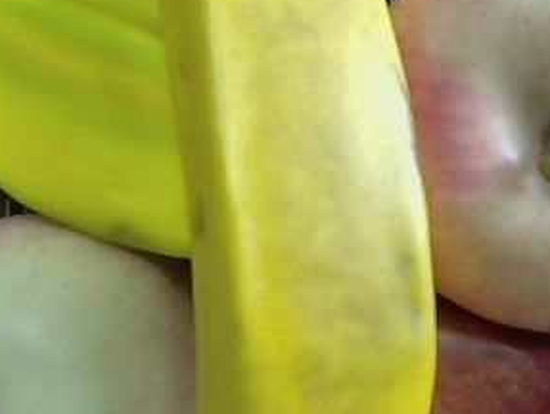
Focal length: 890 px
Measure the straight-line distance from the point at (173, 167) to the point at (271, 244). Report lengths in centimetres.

5.0 centimetres

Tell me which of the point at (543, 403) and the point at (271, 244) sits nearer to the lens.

the point at (271, 244)

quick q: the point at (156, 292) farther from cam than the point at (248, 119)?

yes

